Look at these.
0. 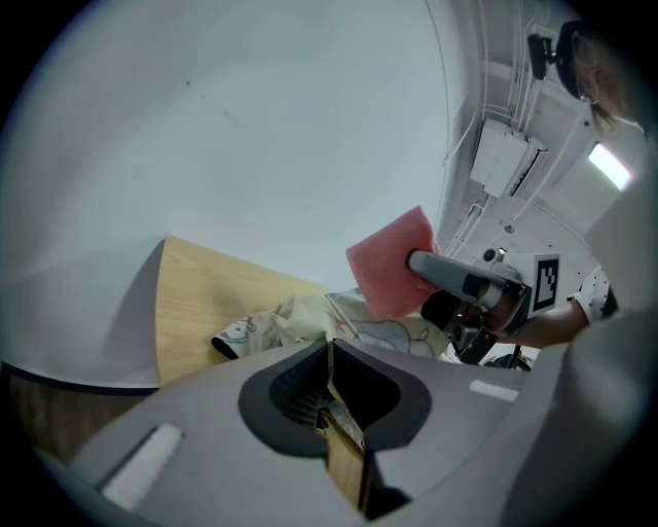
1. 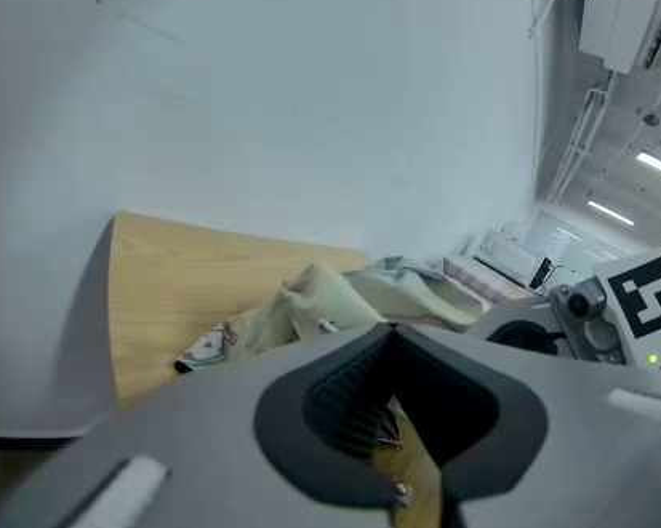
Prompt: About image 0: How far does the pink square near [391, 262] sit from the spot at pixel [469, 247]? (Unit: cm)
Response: approx 429.9 cm

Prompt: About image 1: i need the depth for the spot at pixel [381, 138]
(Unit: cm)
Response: That's 51.9 cm.

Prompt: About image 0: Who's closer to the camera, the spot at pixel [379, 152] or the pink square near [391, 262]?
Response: the pink square near [391, 262]

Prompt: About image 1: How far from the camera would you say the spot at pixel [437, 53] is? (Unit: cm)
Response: Around 42.7 cm.

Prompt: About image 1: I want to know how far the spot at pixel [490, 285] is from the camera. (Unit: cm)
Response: Somewhere near 99.1 cm.

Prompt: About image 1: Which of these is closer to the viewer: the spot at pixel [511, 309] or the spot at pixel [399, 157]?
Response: the spot at pixel [511, 309]

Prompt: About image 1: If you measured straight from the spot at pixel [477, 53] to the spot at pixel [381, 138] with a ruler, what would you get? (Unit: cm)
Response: Straight line: 51.6 cm.

